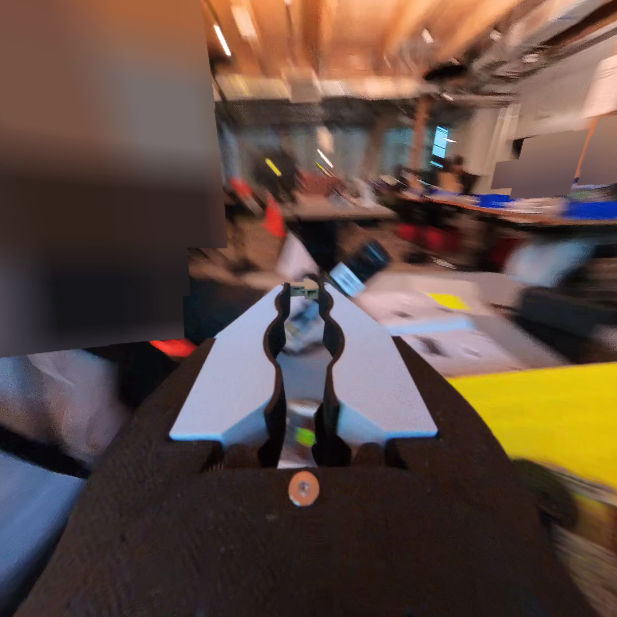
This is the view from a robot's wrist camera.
[INFO] further back: the surface at <193, 446> or the surface at <357, 585>: The surface at <193, 446>
[INFO] viewer distance to the surface at <483, 407>: 9.0 inches
[INFO] more distant: the surface at <529, 14> or the surface at <382, 436>: The surface at <529, 14>
[INFO] the surface at <317, 254> range from camera: 81.2 inches
[INFO] measured distance the surface at <529, 14> to the surface at <483, 407>: 230.1 inches
